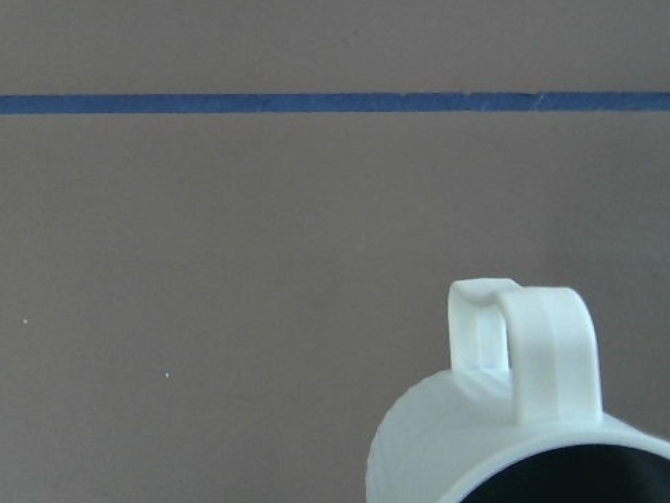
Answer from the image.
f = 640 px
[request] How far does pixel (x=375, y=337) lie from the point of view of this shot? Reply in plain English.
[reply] Close to 337 millimeters.
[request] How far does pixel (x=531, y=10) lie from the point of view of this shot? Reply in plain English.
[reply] 327 millimeters from the camera.
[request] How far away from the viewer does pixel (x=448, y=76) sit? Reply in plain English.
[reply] About 329 millimeters from the camera.
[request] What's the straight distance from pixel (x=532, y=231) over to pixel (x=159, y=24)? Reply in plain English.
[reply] Close to 221 millimeters.
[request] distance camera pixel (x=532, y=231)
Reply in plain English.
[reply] Approximately 333 millimeters.
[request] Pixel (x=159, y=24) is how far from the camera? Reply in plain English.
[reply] Somewhere near 329 millimeters.
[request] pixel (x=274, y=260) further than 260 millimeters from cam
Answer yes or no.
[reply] Yes.
